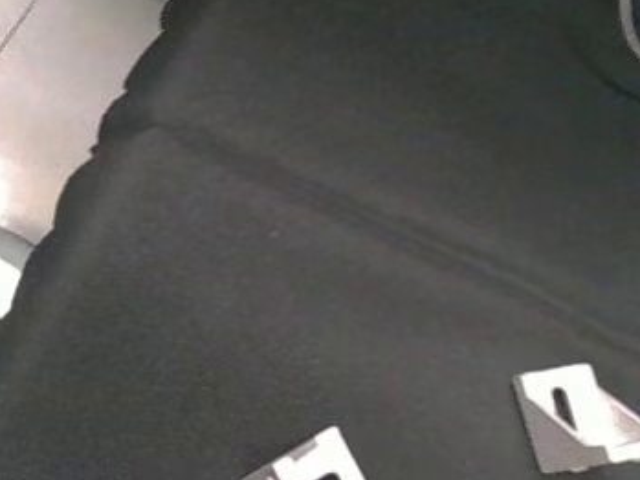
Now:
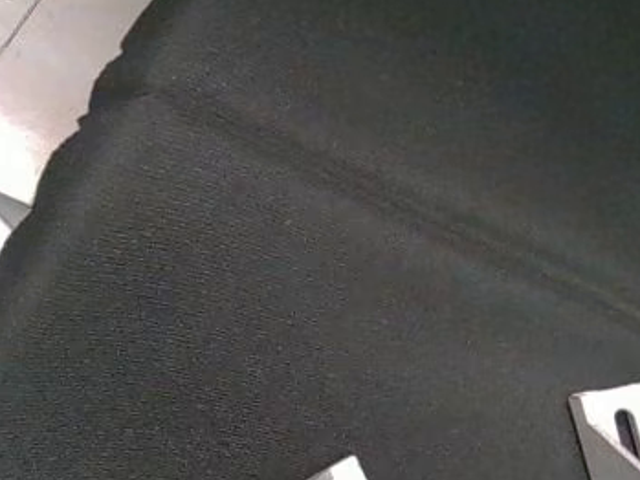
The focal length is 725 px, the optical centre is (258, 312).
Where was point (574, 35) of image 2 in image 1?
[510, 75]
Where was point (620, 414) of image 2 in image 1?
[556, 391]
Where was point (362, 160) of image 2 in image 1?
[334, 181]
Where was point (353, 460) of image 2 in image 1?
[334, 430]
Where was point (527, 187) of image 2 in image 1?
[473, 203]
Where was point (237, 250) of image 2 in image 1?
[232, 257]
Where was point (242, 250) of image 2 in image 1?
[237, 257]
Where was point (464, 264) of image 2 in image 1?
[423, 268]
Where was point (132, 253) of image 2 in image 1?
[145, 261]
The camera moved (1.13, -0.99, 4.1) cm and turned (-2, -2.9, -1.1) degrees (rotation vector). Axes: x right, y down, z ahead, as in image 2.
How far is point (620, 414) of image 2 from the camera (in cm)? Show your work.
Same point in image 1: (556, 391)
Lens distortion: small
Without the rotation = (556, 391) rotated by (2, 2.9, 1.1) degrees = (597, 373)
Shift in y = 373 - 414 = -41 px
Pixels from centre = 373 - 312 = 61 px
Depth = (focal length × move down - pixels from centre × move ahead) / shift = (725 × (-0.99) - 61 × 4.1) / (-41) = (-717.75 - 250.1) / (-41) = -967.85 / (-41) = 23.6 cm
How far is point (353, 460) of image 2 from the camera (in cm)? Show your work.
Same point in image 1: (334, 430)
Lens distortion: small
Without the rotation = (334, 430) rotated by (2, 2.9, 1.1) degrees = (369, 407)
Shift in y = 407 - 460 = -53 px
Pixels from centre = 407 - 312 = 95 px
Depth = (focal length × move down - pixels from centre × move ahead) / shift = (725 × (-0.99) - 95 × 4.1) / (-53) = (-717.75 - 389.5) / (-53) = -1107.25 / (-53) = 20.9 cm
